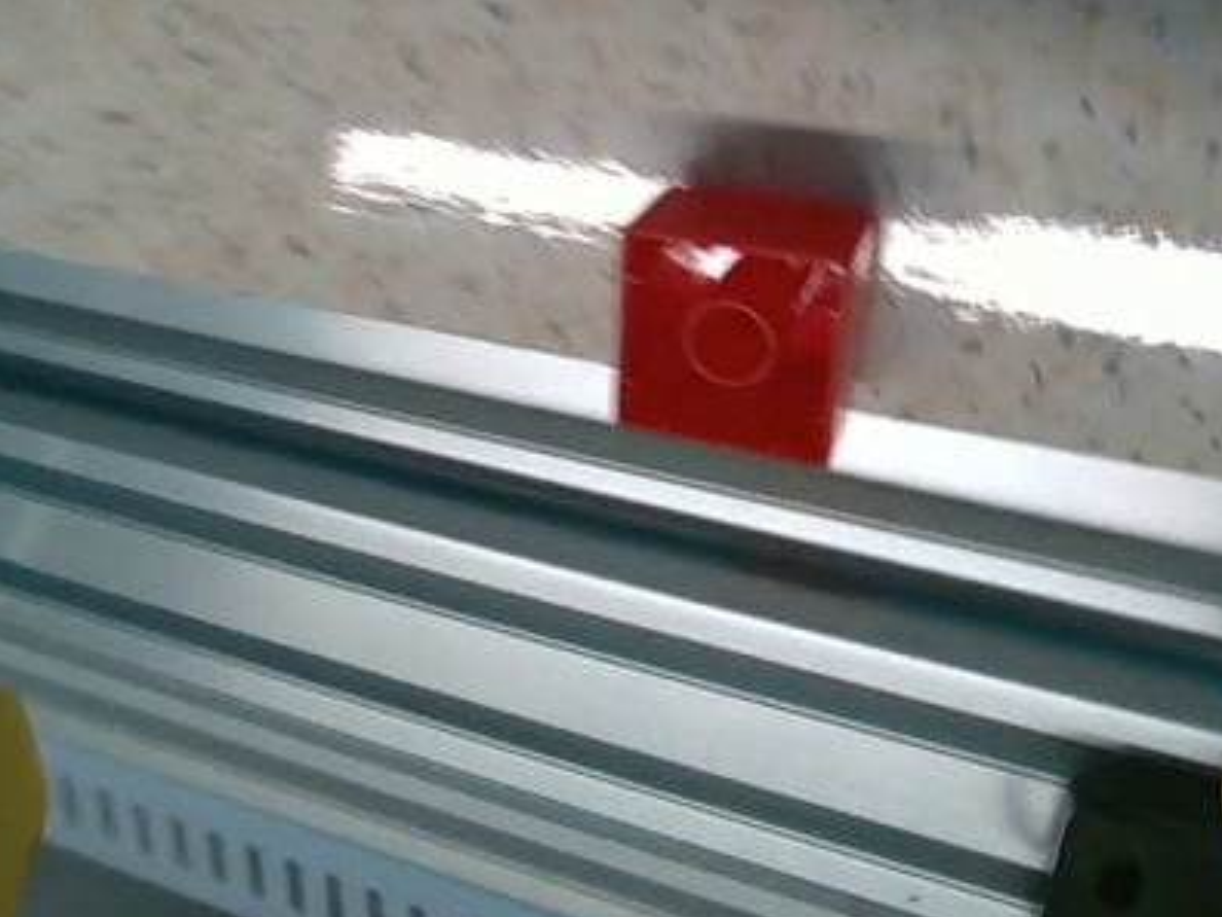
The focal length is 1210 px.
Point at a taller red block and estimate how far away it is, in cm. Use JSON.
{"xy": [742, 282], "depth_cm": 16.2}
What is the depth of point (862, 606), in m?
0.208
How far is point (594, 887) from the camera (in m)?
0.248
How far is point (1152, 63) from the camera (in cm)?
15.5
